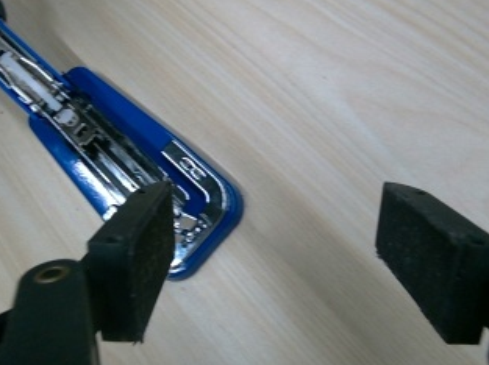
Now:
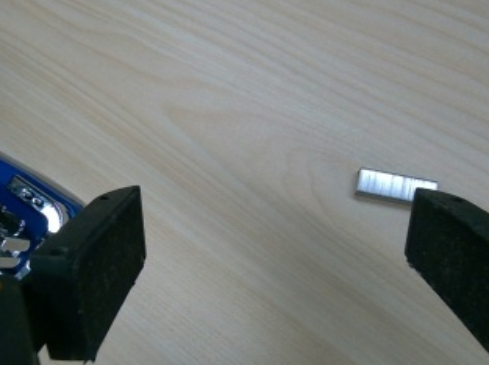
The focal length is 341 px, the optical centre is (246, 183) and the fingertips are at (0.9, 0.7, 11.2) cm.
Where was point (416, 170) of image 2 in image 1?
out of view
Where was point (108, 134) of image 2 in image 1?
[273, 111]
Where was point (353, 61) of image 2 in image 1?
out of view
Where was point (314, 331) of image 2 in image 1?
out of view
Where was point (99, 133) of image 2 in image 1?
[262, 108]
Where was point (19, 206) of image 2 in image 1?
[177, 176]
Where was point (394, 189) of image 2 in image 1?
out of view
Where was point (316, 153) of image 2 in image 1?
out of view
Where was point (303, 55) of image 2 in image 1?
out of view
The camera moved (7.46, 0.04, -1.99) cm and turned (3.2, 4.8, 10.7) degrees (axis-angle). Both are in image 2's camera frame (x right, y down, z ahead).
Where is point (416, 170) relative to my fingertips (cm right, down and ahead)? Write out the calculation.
Match in image 1: out of view, so can't triangulate
Estimated depth ≈ 16.9 cm
Right of the camera = (x − centre x) × depth ÷ focal length = (416 − 246) × 16.9 ÷ 341 = 8.4 cm
Down from the camera = (y − centre y) × depth ÷ focal length = (170 − 183) × 16.9 ÷ 341 = -0.6 cm
From the fingertips = (right, down, depth) − fingertips = (8.4, -0.6, 16.9) − (0.9, 0.7, 11.2) = (7.5, -1.3, 5.7) cm
Would closing now pinch that exact spot? no
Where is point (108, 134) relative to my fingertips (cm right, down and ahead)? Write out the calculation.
Match in image 1: (273, 111)
Lens distortion: small
Without the rotation = (273, 111) rotated by (-3.2, -4.8, -10.7) degrees = (233, 130)
Parallax in x = 233 − 108 = 125 px
Pixels from centre = 233 − 246 = -13 px
Depth = (focal length × move right − pixels from centre × move ahead) ÷ parallax = (341 × 7.46 − (-13) × (-1.99)) ÷ 125 = (2543.86 − 25.87) ÷ 125 = 2517.99 ÷ 125 = 20.1 cm
Right of the camera = (x − centre x) × depth ÷ focal length = (108 − 246) × 20.1 ÷ 341 = -8.1 cm
Down from the camera = (y − centre y) × depth ÷ focal length = (134 − 183) × 20.1 ÷ 341 = -2.9 cm
From the fingertips = (right, down, depth) − fingertips = (-8.1, -2.9, 20.1) − (0.9, 0.7, 11.2) = (-9.0, -3.6, 8.9) cm
Would closing now pinch that exact spot? no
